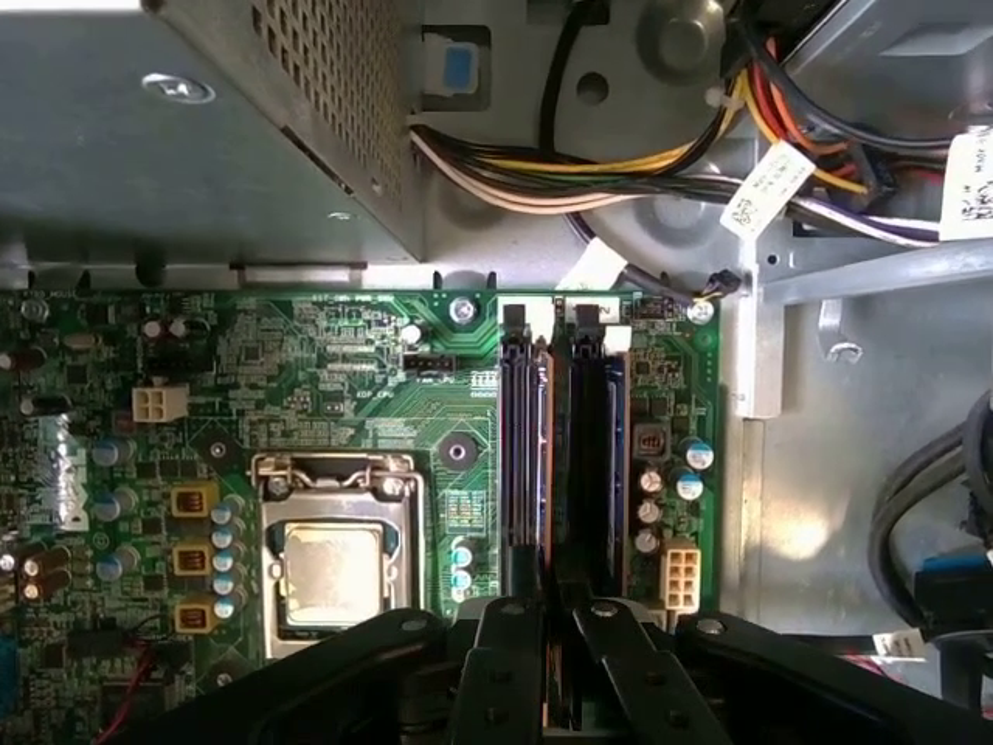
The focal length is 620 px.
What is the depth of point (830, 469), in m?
0.21
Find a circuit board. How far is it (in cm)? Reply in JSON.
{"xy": [177, 426], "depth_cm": 19.1}
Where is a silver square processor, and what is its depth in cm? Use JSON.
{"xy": [332, 559], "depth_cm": 18.8}
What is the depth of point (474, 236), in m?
0.20
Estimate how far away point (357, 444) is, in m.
0.19
